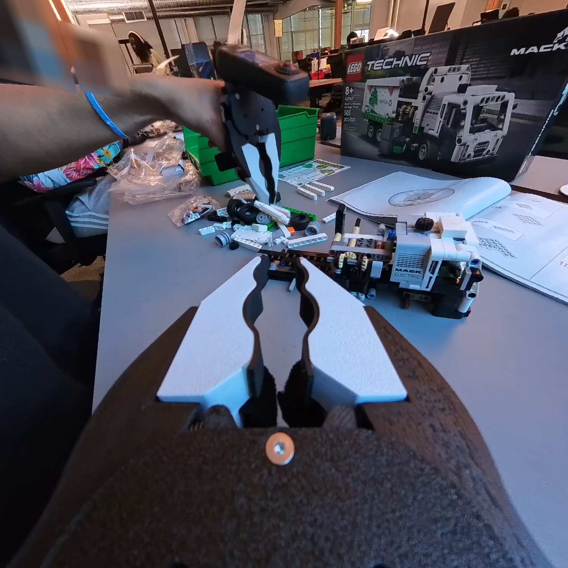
[request] How much farther from the camera is point <139, 172> than point <146, 276>? Tell me briefly.
[reply] by 0.219m
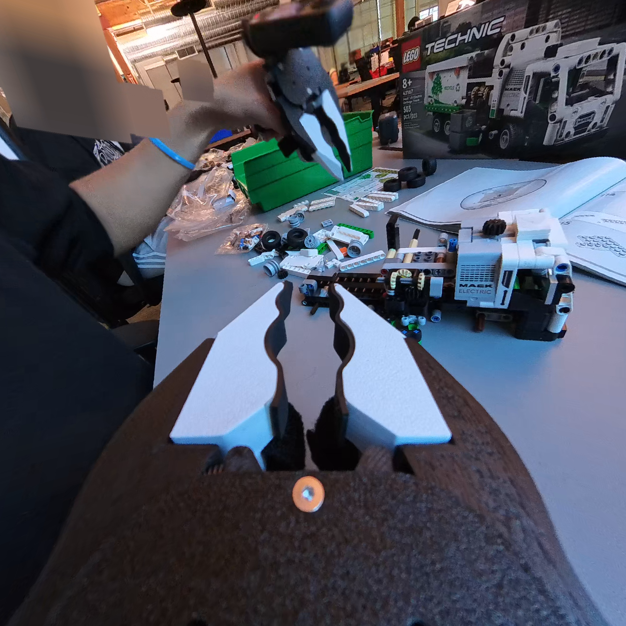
[request] How much farther from the camera is point <307, 326> than point <451, 412>? Tell me briefly.
[reply] by 0.191m
